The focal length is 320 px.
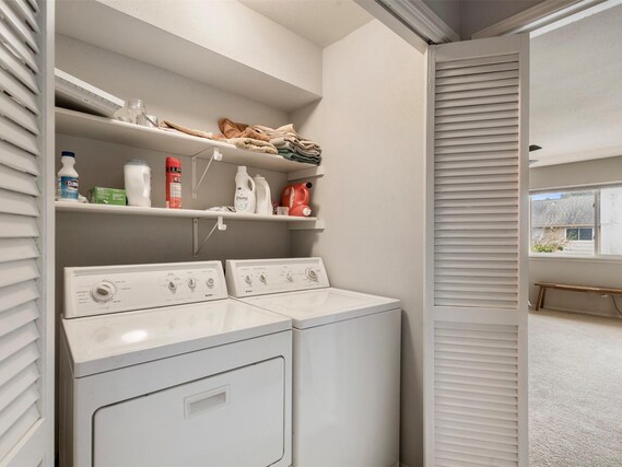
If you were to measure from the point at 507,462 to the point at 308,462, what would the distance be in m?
0.86

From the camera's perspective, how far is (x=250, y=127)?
2.09 metres

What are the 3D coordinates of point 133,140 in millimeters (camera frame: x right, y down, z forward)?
(-929, -486, 1634)

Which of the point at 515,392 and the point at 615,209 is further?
the point at 615,209

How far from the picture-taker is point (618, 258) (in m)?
5.29

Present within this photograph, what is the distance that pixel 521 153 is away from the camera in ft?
4.45

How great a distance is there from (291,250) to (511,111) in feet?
5.25

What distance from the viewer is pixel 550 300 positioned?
5944 mm

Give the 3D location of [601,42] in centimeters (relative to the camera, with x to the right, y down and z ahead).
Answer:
(193, -127, 223)

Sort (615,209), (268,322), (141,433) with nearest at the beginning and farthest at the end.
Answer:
1. (141,433)
2. (268,322)
3. (615,209)

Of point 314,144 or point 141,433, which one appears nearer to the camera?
point 141,433

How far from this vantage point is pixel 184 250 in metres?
1.92

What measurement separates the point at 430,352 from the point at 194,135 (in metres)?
1.61

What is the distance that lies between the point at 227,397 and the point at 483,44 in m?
1.73

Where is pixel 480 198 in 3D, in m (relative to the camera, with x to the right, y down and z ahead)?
(0.73, -0.15, 1.43)

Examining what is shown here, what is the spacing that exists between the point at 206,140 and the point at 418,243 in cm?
125

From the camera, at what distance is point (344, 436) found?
1.49 meters

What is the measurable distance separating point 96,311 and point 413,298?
151cm

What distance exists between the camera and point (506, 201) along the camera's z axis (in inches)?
54.8

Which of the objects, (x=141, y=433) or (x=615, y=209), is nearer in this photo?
(x=141, y=433)

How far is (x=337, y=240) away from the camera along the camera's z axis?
2.15 meters

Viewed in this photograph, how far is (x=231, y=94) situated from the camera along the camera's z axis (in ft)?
6.94

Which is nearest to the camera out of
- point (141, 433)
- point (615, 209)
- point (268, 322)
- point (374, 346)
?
point (141, 433)
